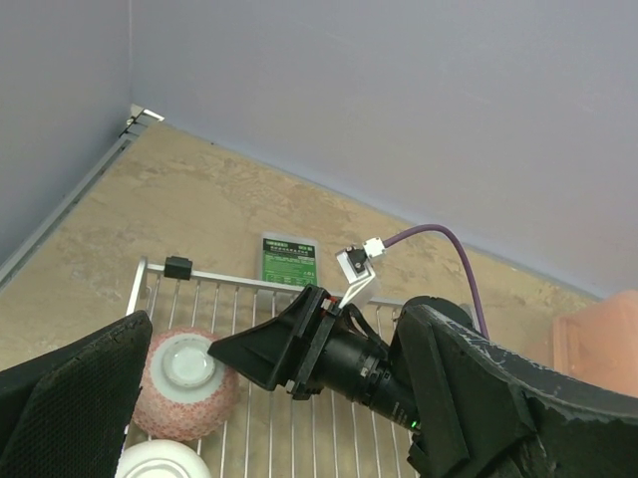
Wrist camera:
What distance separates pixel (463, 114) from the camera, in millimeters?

641mm.

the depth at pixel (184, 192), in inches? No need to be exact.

26in.

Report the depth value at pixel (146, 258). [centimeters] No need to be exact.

51cm.

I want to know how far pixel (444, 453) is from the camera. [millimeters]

110mm.

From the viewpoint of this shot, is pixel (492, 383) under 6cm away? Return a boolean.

False

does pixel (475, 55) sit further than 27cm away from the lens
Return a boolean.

True

